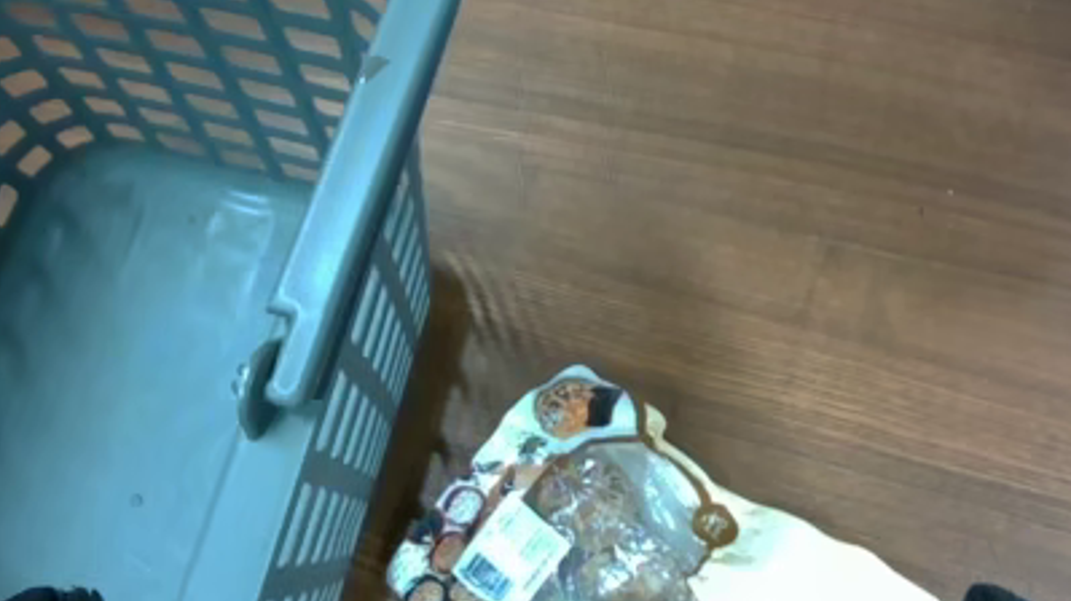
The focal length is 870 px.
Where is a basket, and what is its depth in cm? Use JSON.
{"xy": [46, 68], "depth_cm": 41.4}
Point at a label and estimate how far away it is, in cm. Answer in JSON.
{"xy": [511, 556], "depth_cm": 41.8}
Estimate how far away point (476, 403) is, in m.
0.465
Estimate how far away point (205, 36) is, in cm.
35.3
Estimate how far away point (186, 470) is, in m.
0.447
